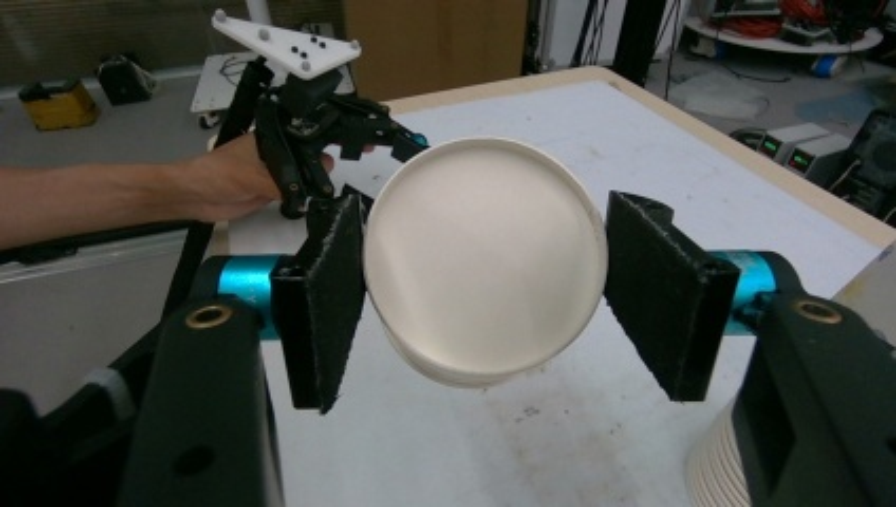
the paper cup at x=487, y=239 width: 5.4 cm.
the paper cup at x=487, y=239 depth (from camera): 10.5 cm.
